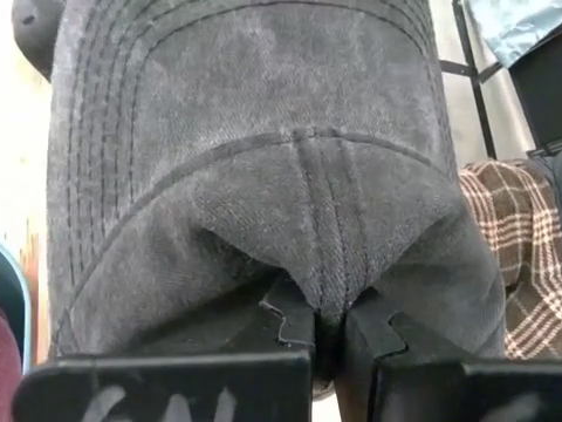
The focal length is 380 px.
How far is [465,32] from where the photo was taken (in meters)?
2.251

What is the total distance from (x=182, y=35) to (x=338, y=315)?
0.259ft

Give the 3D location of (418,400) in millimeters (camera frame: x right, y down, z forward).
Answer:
(17, 23, 45)

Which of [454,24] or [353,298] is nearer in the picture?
[353,298]

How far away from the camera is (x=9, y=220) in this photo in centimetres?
29.3

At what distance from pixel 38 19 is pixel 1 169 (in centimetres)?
12.2

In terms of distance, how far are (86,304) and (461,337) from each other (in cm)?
10.4

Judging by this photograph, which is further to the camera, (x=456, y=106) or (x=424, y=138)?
(x=456, y=106)

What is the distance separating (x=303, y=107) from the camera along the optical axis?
0.300 ft

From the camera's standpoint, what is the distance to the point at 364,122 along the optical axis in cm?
9.3

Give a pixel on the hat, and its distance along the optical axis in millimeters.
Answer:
(267, 176), 85 millimeters

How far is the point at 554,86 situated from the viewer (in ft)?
6.824

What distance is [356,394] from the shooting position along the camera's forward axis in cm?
7.0

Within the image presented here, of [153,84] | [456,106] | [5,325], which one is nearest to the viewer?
[153,84]

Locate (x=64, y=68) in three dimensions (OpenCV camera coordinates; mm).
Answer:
(-61, -40, 109)

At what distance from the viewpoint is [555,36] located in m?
2.085

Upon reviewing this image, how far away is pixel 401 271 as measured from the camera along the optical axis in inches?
3.68
